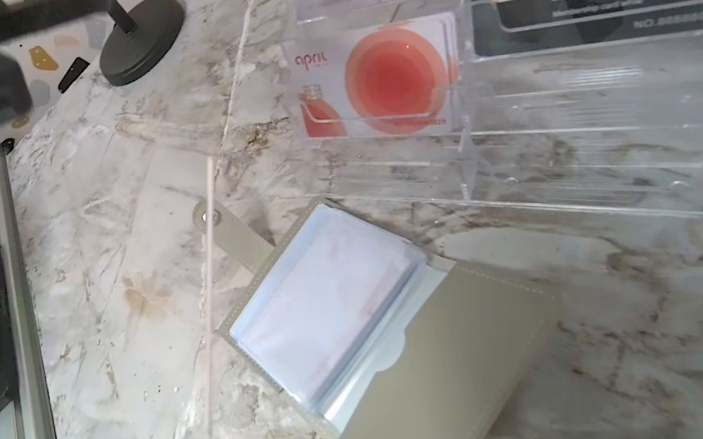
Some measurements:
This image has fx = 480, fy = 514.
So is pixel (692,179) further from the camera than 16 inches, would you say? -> No.
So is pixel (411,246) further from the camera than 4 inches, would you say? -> Yes.
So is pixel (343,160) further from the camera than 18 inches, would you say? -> No.
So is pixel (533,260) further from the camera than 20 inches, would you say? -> No.
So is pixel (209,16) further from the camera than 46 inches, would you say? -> No.
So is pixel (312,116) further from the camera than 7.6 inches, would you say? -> Yes.
